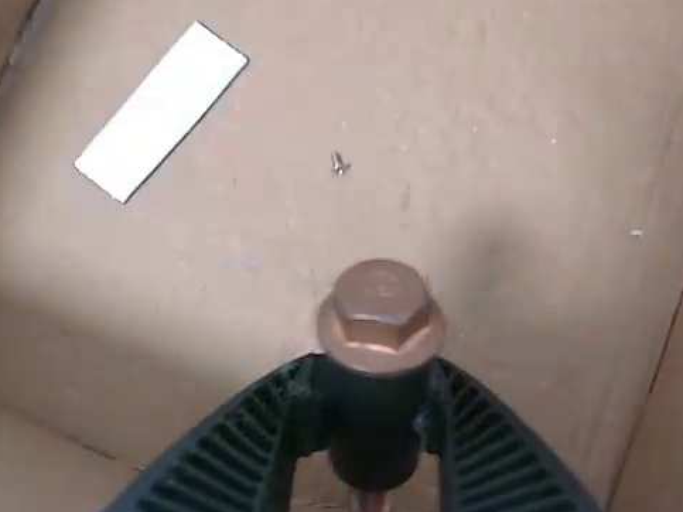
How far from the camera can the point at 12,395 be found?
0.166 metres

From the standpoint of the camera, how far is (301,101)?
180mm

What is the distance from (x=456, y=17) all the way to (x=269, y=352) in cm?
10.9

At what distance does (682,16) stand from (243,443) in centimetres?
17.1

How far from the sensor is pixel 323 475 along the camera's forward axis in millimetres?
150

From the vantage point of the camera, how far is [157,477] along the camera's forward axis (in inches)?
3.69

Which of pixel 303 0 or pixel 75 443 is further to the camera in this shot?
pixel 303 0

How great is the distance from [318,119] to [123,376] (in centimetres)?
8.5

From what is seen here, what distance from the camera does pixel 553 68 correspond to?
18.0 cm

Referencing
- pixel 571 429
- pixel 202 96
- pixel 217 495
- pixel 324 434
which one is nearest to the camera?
pixel 217 495

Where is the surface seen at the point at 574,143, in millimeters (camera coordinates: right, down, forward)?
(65, -31, 174)

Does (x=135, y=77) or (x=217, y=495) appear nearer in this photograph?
(x=217, y=495)

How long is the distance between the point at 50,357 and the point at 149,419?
3.0 centimetres

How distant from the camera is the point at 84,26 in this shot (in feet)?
0.614

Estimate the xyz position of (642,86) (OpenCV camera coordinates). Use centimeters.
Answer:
(8.6, -4.8, 17.7)

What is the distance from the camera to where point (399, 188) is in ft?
0.569

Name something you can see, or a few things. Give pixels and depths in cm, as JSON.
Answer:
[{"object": "sleeve", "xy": [378, 446], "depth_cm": 12.1}, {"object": "cardboard box", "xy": [518, 113], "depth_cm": 17.7}]

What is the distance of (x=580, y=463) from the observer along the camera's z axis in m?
0.155
